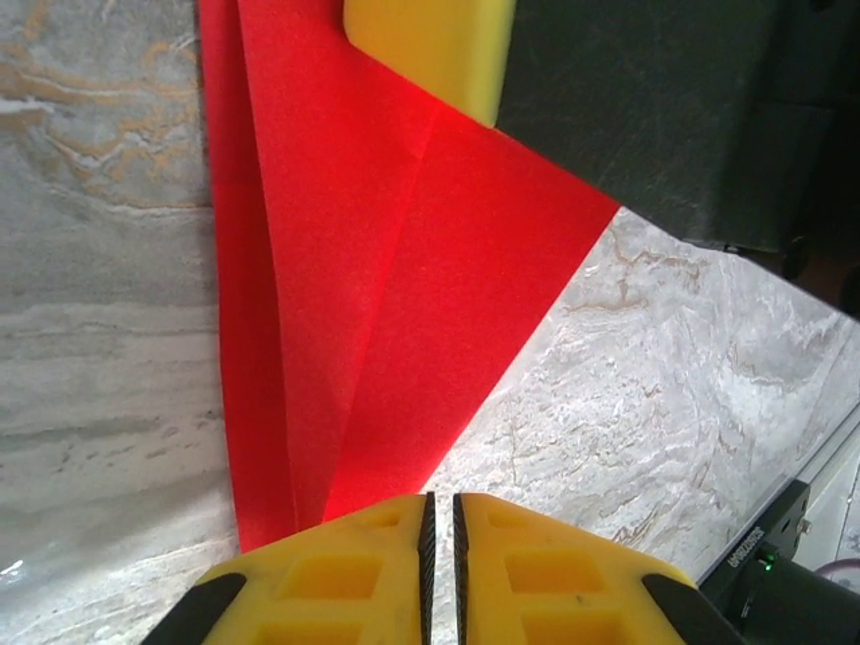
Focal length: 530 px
1. Which way must you shift to be aligned with the paper at (x=390, y=269): left or right?
The paper at (x=390, y=269)? left.
2. wrist camera: gripper needs up or down to point at the paper at (x=390, y=269)?
It has to go up to point at the paper at (x=390, y=269).
3. How much reach is still needed along the approach axis to get level with the paper at (x=390, y=269)?
Roughly 1.4 inches ahead of the tips.
